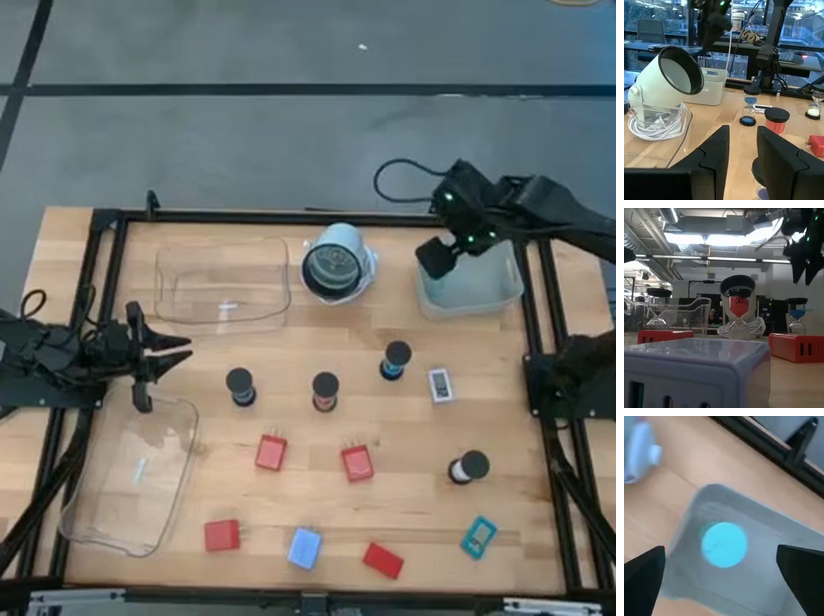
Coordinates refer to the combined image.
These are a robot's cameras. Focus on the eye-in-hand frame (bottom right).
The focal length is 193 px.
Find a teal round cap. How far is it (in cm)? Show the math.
Location: (724, 544)
Edge pixels: (701, 545), (747, 545)
Apparent size = 747 − 701 = 46 px
Real size ≈ 4.4 cm
Depth = focal length × real size ÷ apparent size = 193 × 4.4 ÷ 46 = 18.5 cm
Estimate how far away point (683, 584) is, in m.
0.274
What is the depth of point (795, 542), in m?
0.289
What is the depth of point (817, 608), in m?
0.076
